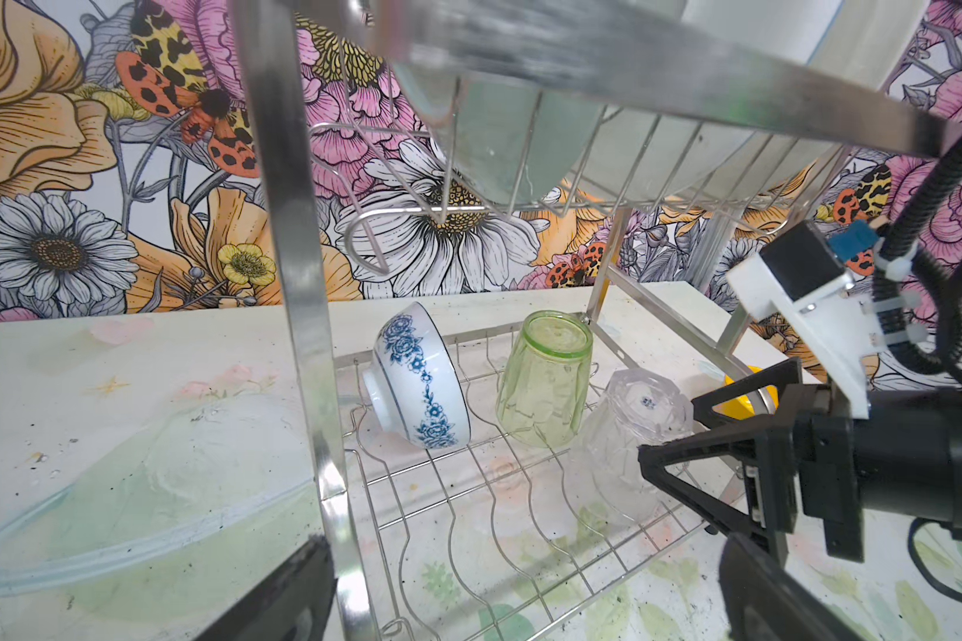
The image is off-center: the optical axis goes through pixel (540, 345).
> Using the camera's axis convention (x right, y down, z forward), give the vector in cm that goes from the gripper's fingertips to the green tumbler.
[1.3, -1.6, 22.5]
